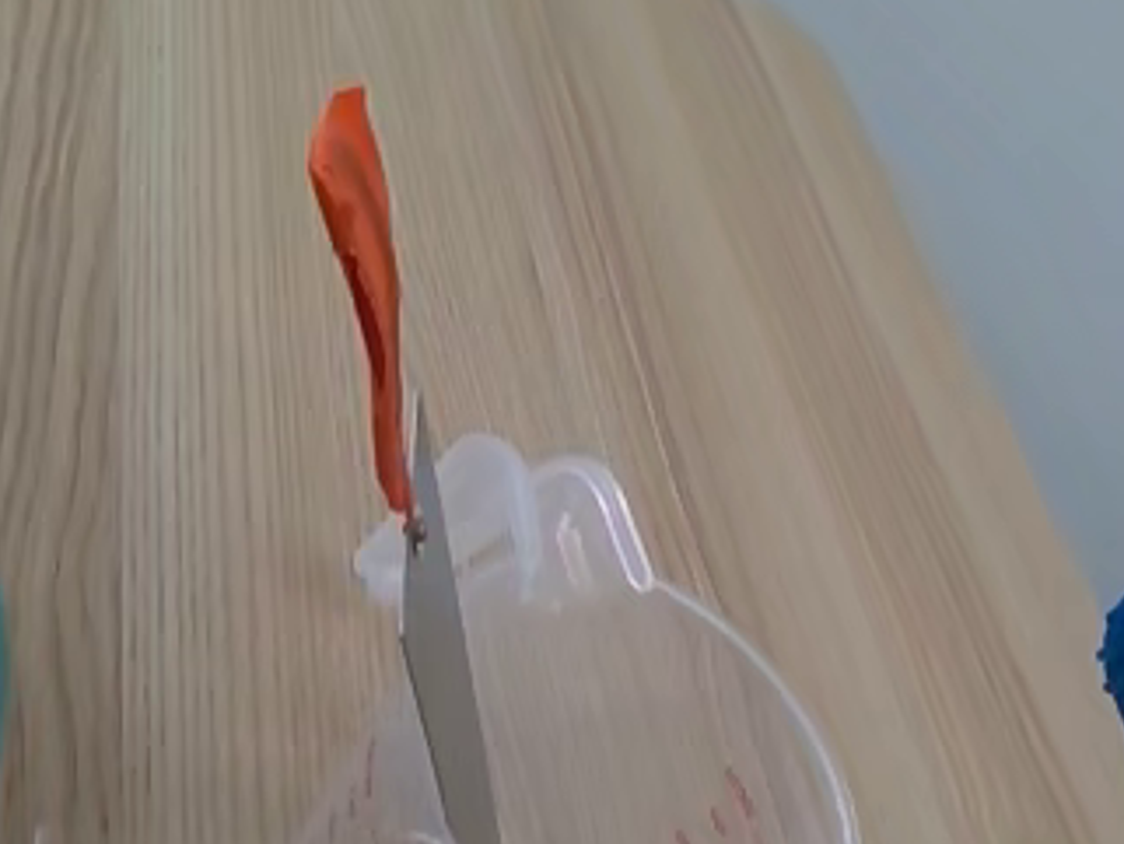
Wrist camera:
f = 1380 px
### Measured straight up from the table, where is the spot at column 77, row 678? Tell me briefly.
It's 0.0 inches up.

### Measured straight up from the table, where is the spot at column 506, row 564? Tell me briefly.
Its height is 3.3 inches.

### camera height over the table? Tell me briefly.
The camera is at 10.1 inches.

